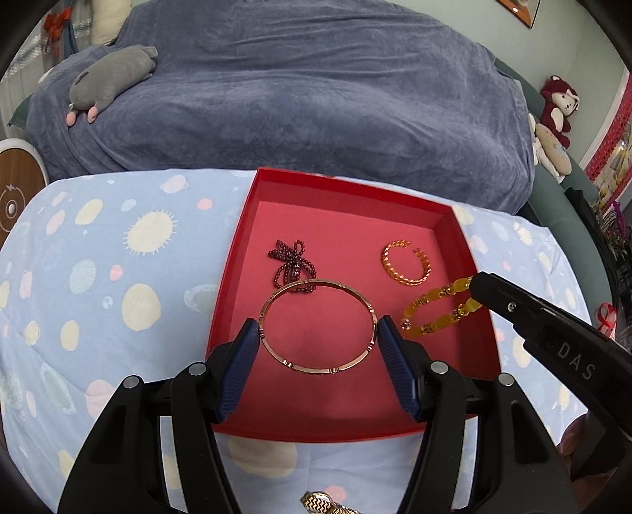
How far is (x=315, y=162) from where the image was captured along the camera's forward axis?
0.70 m

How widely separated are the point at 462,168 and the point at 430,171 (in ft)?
0.47

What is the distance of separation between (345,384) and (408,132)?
0.75 meters

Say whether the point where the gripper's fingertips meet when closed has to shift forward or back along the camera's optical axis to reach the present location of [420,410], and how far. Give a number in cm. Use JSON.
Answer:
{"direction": "back", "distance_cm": 7.0}

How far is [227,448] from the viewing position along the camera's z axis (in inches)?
5.33

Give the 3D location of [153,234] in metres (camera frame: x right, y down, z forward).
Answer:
(-0.185, -0.026, 0.230)

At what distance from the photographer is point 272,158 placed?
0.68 meters

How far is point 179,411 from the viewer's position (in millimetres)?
52

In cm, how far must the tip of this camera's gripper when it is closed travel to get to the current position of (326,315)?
8.7

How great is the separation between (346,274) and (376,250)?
5.2 cm

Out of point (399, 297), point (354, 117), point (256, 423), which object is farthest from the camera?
point (354, 117)

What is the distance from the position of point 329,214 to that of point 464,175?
75.4cm

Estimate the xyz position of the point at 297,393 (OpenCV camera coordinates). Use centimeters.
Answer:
(-1.5, 10.8, 17.3)

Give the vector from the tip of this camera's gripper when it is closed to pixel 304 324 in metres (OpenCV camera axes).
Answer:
(-0.010, 0.023, 0.076)

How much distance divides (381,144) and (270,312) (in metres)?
0.66

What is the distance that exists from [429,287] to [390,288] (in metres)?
0.05

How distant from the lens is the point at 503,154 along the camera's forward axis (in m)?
0.77

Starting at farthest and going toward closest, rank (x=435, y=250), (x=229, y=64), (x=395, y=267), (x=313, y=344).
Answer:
1. (x=229, y=64)
2. (x=435, y=250)
3. (x=395, y=267)
4. (x=313, y=344)

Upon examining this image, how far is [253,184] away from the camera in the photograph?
0.23 metres

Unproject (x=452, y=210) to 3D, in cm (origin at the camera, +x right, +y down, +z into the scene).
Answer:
(17.1, -5.9, 26.9)

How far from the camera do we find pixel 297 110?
0.61 meters

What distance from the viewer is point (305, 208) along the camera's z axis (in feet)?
0.93

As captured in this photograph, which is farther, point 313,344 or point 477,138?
point 477,138

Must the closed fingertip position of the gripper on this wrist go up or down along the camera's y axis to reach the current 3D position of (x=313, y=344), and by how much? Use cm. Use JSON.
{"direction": "down", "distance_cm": 3.9}

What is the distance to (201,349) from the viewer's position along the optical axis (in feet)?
0.58

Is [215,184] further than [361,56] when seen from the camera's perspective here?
No

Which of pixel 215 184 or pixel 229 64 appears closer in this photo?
pixel 215 184
